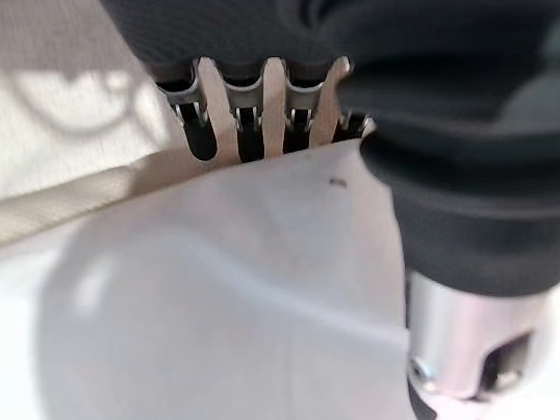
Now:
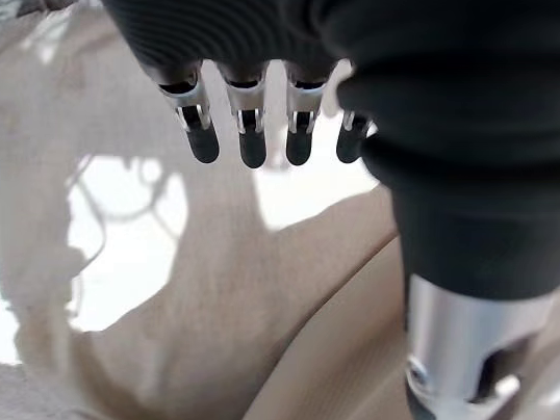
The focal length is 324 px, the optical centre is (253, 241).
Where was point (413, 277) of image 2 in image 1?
on the gripper
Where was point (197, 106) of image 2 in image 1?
on the gripper
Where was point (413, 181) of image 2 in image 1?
on the gripper
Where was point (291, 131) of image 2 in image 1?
on the gripper
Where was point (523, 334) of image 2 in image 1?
on the gripper
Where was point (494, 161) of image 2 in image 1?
on the gripper
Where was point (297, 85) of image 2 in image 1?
on the gripper
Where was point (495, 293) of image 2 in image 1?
on the gripper
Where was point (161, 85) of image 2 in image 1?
on the gripper
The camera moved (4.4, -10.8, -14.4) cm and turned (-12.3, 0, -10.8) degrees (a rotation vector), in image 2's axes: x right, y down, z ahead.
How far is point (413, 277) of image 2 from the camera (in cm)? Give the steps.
Match in image 1: it moves with the camera, so can't triangulate
Estimated depth ≈ 7.7 cm
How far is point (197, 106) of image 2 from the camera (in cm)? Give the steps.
Match in image 1: it moves with the camera, so can't triangulate
Estimated depth ≈ 14.4 cm
